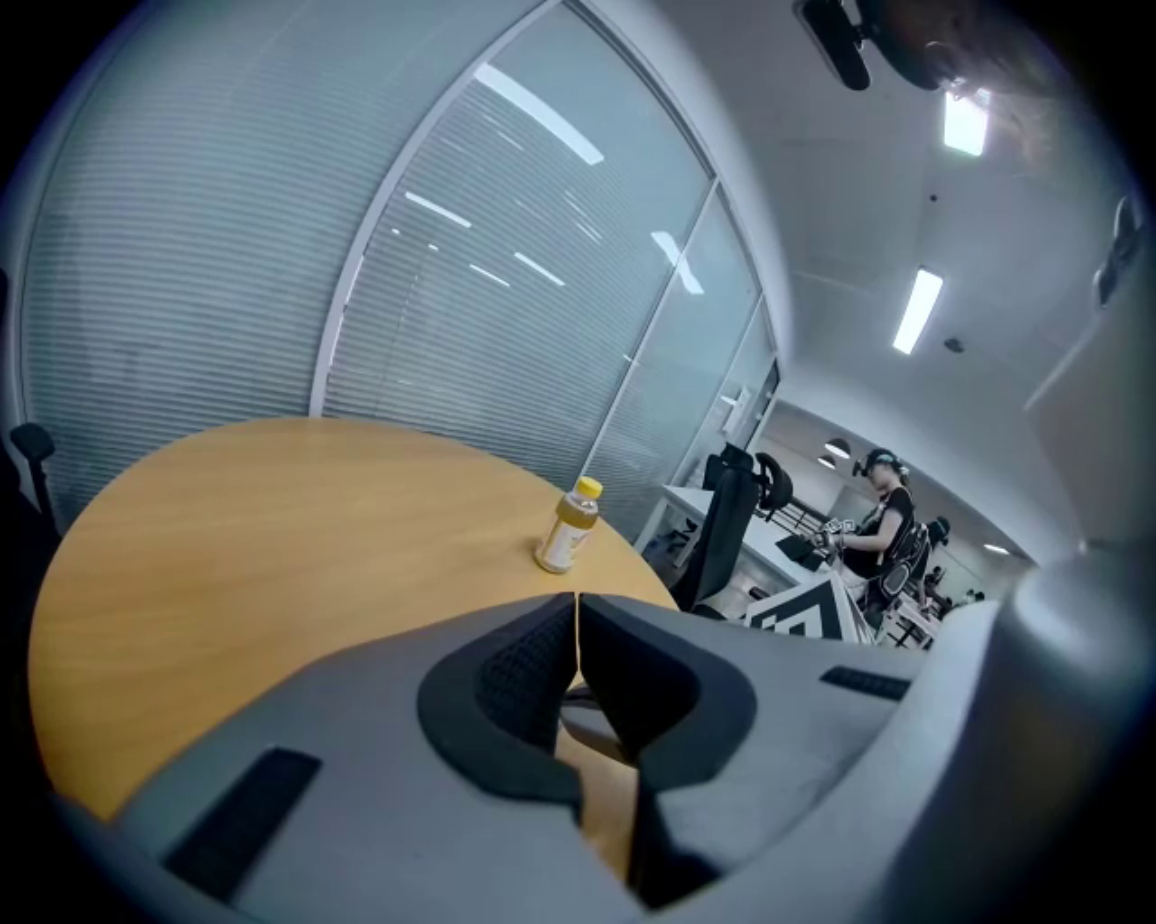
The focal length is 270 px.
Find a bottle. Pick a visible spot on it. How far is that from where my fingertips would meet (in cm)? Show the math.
Where the fingertips would meet: pixel (594, 590), depth ≈ 11.0 cm
Bottle: pixel (555, 553), depth ≈ 43.4 cm
Forward = object depth − fingertip depth = 43.4 − 11.0 = 32.4 cm
Right of the fingertips ≈ -4.2 cm
Down from the fingertips ≈ 9.1 cm
Distance = √(forward² + right² + down²) = √(32.4² + (-4.2)² + 9.1²) = 33.9 cm
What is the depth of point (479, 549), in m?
0.422
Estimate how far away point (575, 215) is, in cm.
71.0
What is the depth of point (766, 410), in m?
3.325
